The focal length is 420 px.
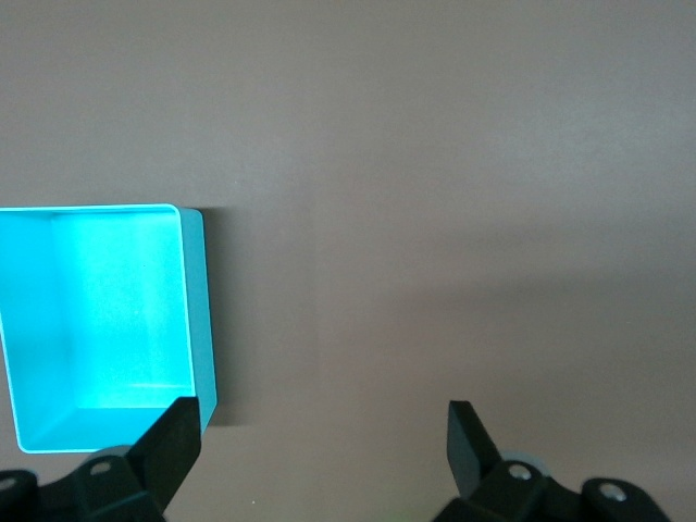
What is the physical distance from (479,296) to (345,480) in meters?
0.36

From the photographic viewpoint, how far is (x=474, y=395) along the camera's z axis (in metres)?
0.64

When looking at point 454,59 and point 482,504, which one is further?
point 454,59

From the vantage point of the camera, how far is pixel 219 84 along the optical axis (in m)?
0.57

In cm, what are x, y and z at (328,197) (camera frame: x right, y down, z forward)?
(-3.1, -9.6, 59.2)

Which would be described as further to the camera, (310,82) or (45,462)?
(45,462)

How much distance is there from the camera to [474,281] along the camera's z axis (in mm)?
608

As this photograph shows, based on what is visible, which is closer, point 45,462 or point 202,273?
point 202,273

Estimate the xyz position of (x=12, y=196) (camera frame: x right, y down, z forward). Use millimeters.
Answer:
(-484, -99, 596)

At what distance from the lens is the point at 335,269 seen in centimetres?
60.8

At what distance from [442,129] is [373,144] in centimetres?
9.5

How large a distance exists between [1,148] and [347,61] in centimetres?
49.7

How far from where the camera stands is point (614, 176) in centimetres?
58.2

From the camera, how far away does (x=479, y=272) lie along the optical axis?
0.61 meters

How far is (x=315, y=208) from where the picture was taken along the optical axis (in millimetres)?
595

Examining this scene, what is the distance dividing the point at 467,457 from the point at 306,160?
512mm

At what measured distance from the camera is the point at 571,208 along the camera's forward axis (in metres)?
0.59
